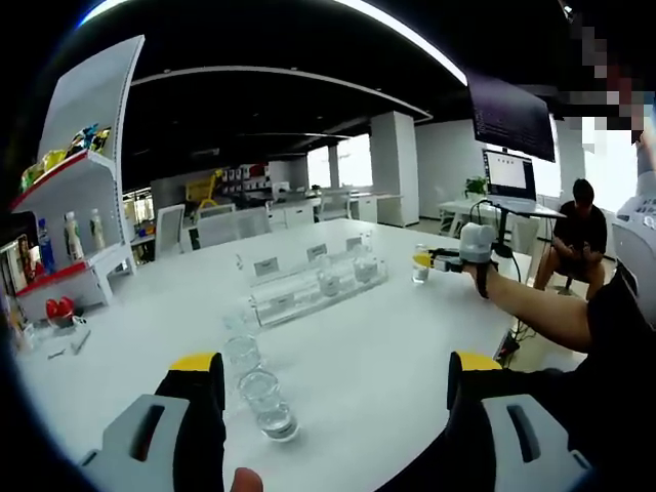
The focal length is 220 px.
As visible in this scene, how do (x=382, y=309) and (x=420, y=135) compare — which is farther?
(x=420, y=135)

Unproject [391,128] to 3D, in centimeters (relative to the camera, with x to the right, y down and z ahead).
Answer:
(119.8, -260.6, 402.9)

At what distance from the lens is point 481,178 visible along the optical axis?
2.40 meters

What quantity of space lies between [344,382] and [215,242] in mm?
1125

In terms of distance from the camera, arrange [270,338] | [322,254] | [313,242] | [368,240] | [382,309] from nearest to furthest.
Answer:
[270,338] → [382,309] → [322,254] → [368,240] → [313,242]

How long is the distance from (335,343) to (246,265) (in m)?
0.23

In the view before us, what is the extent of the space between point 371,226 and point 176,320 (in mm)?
1061

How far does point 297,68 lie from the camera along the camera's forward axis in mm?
2094

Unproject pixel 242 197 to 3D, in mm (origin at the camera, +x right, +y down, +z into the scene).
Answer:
(-2493, -1422, 5350)

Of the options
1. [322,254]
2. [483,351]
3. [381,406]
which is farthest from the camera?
[322,254]

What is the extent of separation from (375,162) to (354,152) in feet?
3.77

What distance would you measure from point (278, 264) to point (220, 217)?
900 mm

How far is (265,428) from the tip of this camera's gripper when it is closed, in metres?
0.15

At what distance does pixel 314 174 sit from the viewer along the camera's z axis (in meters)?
5.80

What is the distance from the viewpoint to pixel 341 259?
1.687 ft

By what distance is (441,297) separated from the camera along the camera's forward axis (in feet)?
1.43

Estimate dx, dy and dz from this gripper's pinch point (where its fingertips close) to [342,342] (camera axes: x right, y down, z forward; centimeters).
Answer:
(1.5, 10.3, 21.2)

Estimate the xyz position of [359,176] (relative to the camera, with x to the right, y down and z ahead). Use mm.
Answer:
(636, -1934, 5482)

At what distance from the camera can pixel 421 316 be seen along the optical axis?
382 mm

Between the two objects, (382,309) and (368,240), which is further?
(368,240)

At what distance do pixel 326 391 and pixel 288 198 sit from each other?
15.671 ft

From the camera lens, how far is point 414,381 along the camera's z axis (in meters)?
0.24

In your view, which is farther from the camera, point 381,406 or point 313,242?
point 313,242

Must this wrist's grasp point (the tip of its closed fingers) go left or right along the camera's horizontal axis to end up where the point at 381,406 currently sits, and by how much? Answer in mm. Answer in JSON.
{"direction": "right", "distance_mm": 59}

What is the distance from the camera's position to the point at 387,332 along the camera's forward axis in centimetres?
35.0

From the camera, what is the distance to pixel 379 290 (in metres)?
0.50

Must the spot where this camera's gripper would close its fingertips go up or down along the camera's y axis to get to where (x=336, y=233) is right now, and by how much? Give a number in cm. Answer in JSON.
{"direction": "up", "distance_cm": 13.7}
